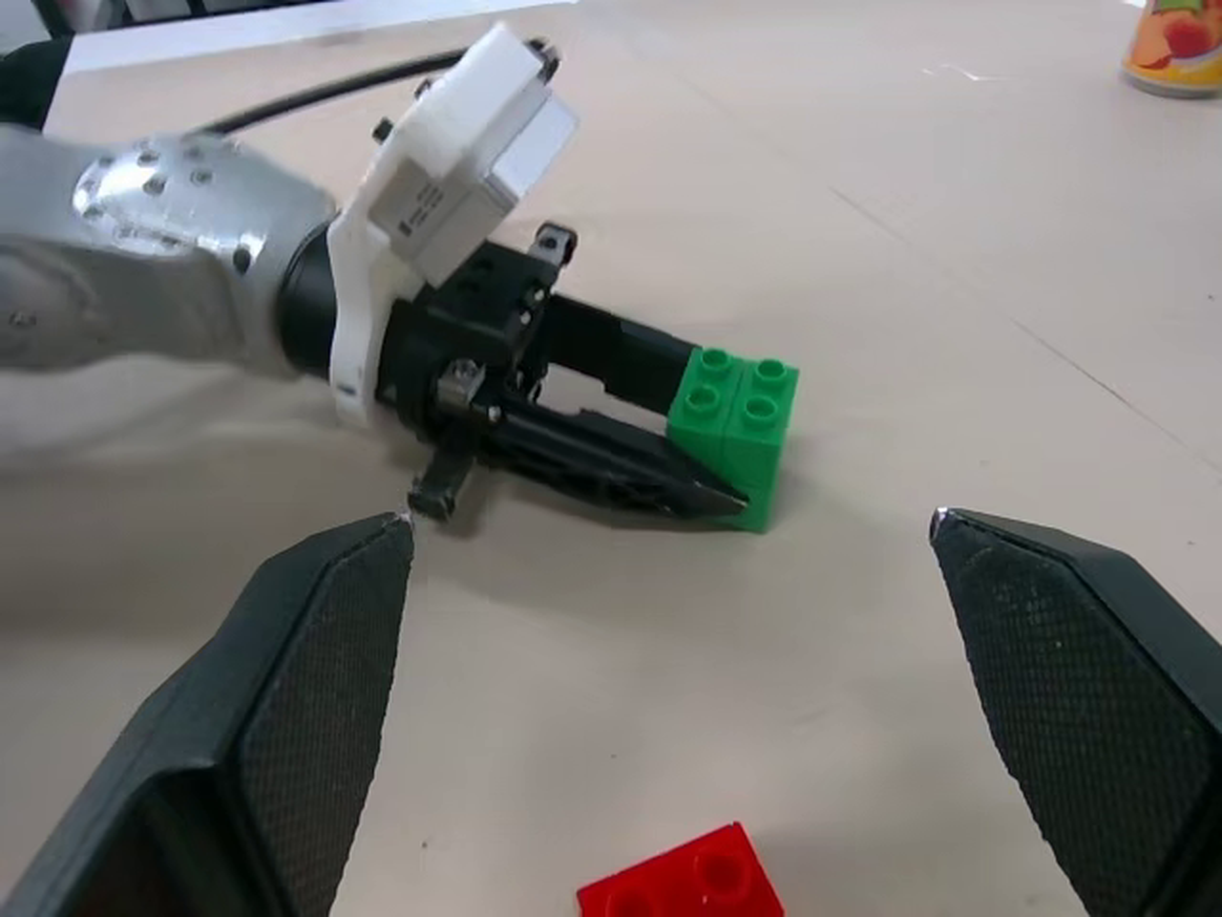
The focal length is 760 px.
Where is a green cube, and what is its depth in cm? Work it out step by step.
Location: (736, 430)
Endpoints: (667, 425), (780, 449)
Span in pixels = sqrt((780 - 667)**2 + (449 - 425)**2) = 116 px
Physical span ~ 3.2 cm
Depth = focal length * physical span / span in pixels = 760 * 3.2 / 116 = 21.0 cm
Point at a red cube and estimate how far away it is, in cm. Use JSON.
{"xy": [680, 883], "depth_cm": 12.4}
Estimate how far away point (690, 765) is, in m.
0.167
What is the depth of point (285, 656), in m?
0.064
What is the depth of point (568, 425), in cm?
21.3
